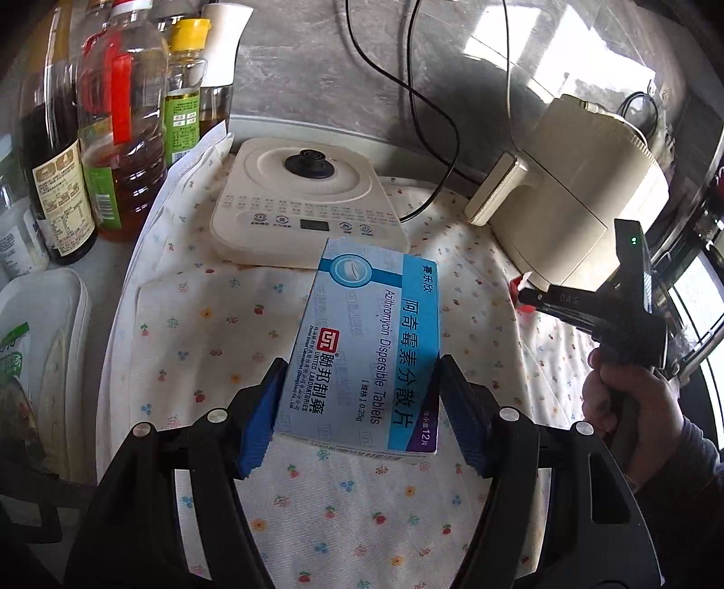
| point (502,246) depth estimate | 346 mm |
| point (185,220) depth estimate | 204 mm |
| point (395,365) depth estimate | 110 mm |
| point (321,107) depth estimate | 312 mm |
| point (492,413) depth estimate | 74 mm |
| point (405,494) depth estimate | 130 mm |
